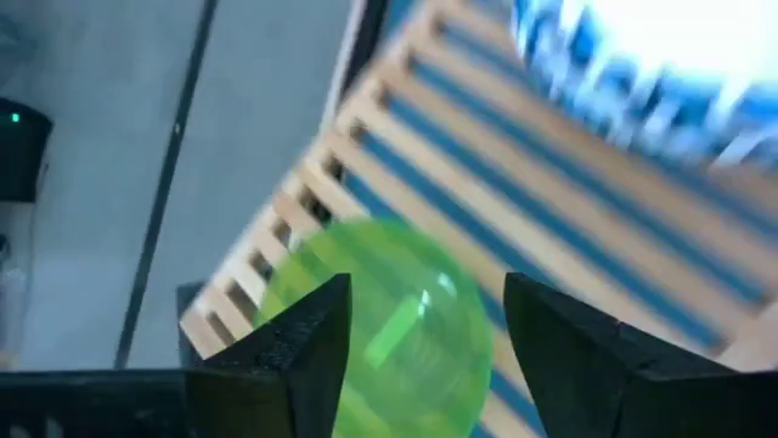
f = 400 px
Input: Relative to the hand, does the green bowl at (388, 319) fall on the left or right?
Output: Left.
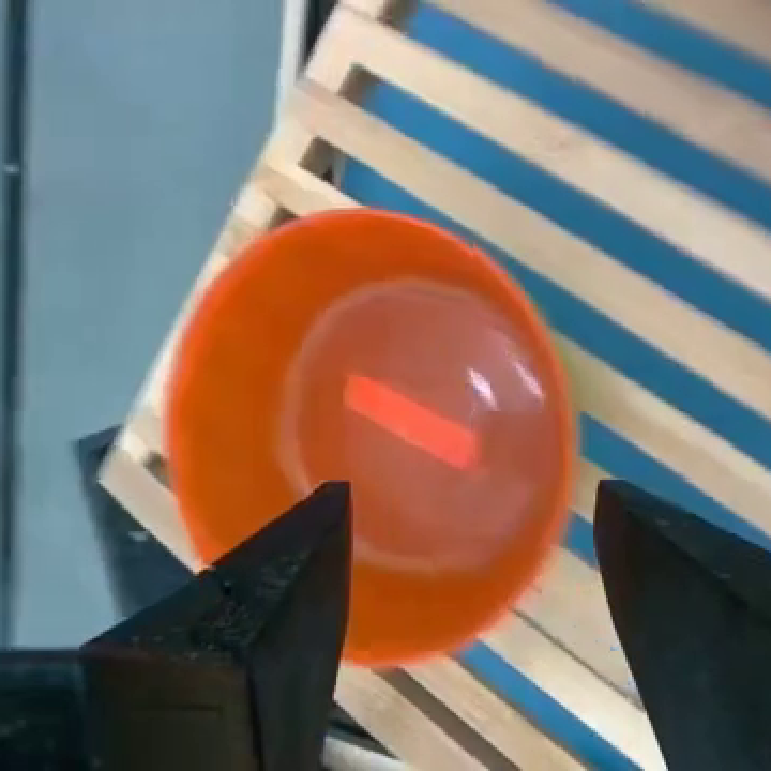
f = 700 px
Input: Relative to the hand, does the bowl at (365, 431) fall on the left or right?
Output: Left.
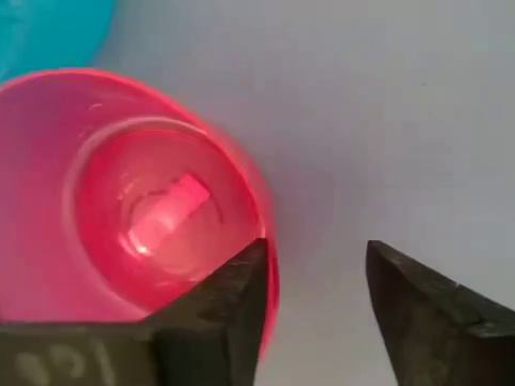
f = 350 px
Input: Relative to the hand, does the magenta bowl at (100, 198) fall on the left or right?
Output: Left.
